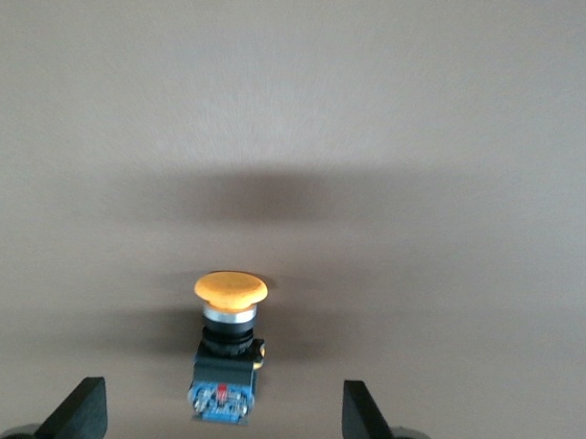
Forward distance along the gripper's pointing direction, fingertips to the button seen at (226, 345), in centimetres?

5.2 cm

